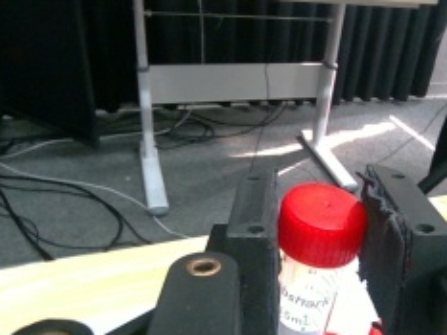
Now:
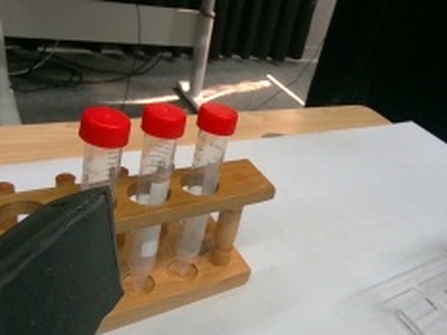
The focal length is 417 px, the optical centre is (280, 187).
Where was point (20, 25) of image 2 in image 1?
[164, 94]
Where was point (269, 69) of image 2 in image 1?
[392, 110]
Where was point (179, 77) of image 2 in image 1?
[302, 125]
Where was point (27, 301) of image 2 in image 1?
on the gripper
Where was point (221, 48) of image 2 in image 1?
[342, 93]
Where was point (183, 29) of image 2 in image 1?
[306, 81]
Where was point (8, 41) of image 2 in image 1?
[155, 106]
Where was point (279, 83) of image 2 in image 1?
[403, 125]
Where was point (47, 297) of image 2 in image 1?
on the gripper
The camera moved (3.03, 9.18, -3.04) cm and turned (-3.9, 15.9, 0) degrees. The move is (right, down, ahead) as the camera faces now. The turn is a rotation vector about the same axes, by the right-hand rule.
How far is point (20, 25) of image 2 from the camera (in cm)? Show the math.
Match in image 1: (164, 94)
Lens distortion: small
Without the rotation = (164, 94) rotated by (3.9, -15.9, 0) degrees = (21, 49)
Parallax in y = 49 - 25 = 24 px
Pixels from centre = 49 - 187 = -138 px
Depth = (focal length * move down - pixels from centre * move ahead) / parallax = (417 * 9.18 - (-138) * (-3.04)) / 24 = (3828.06 - 419.52) / 24 = 3408.54 / 24 = 142.0 cm
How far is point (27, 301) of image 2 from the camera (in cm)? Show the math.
Match in image 1: it moves with the camera, so can't triangulate
Depth by eye ~ 5.7 cm
